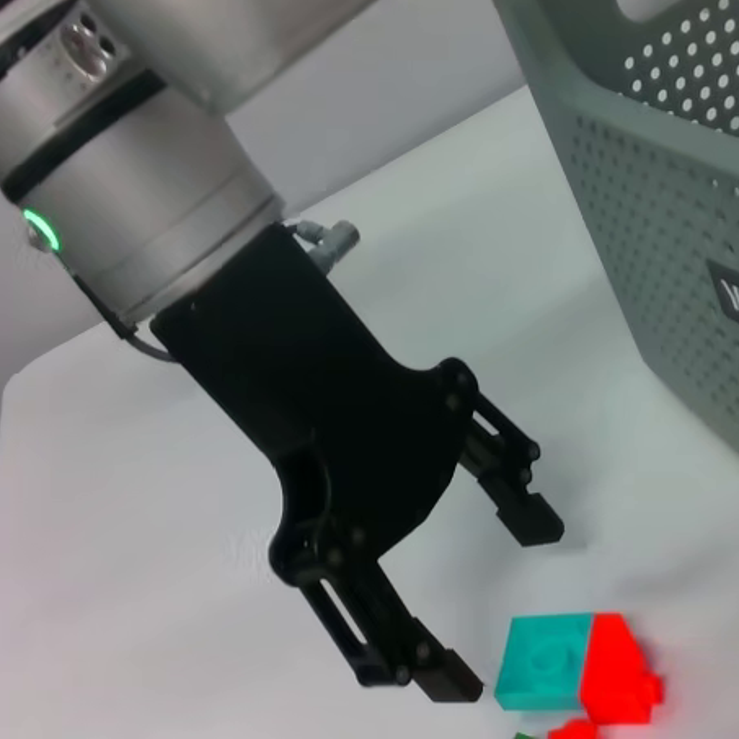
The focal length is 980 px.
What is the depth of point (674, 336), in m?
0.355
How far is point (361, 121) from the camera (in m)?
0.758
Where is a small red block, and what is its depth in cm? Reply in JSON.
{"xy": [622, 690], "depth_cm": 30.0}
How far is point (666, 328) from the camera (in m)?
0.359
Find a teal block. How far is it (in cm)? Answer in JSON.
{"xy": [545, 648], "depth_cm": 32.8}
